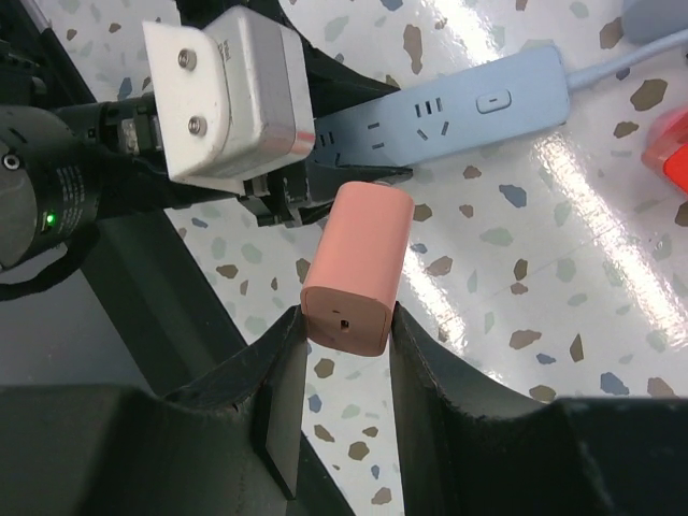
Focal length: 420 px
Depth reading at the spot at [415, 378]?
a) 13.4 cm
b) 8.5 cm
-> b)
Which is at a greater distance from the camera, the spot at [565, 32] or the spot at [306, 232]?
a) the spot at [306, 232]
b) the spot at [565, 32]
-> a)
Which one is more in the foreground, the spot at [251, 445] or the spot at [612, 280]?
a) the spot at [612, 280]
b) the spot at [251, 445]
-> b)
